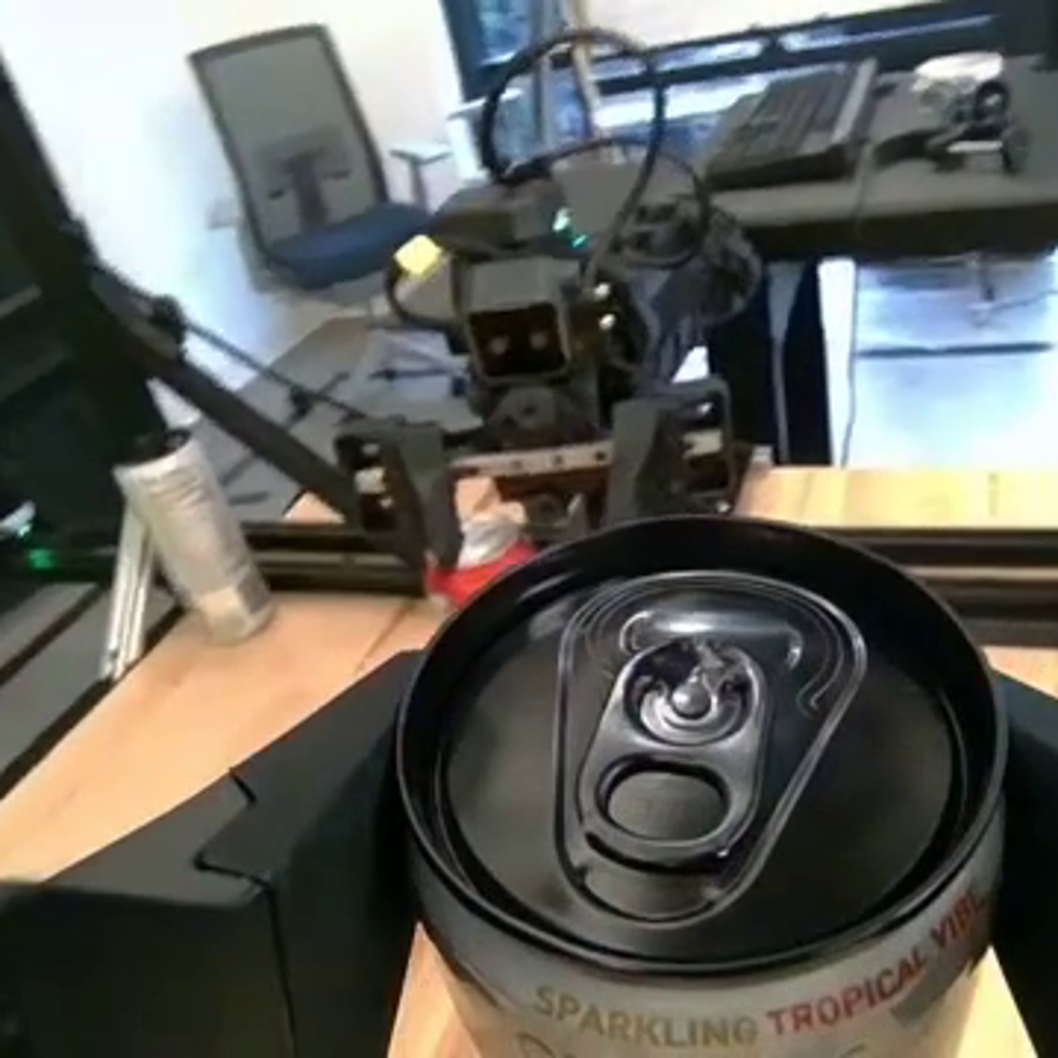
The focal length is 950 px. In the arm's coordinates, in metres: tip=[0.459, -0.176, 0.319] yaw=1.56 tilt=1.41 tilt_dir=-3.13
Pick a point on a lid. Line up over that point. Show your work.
Lid: at (700, 777)
Spot straight below the gripper: (709, 689)
Gap right in the picture ~ -0.002 m
Gap up in the picture ~ -0.023 m
Picture right, in the arm's axes = (cos(yaw), sin(yaw)) = (cos(1.56), sin(1.56)) = (0.011, 1.000)
Picture up, in the arm's axes = (-sin(yaw), cos(yaw)) = (-1.000, 0.011)
Move = gap right * picture right + gap up * picture up = -0.002 * (0.011, 1.000) + (-0.023) * (-1.000, 0.011) = (0.023, -0.002) m
Target = tip + move = (0.459, -0.176) + (0.023, -0.002) = (0.482, -0.178) m
Distance to move = sqrt(0.023**2 + (-0.002)**2) = 0.023 m
Lined up already (within 0.02 m)? 0.023 >= 0.02, so no
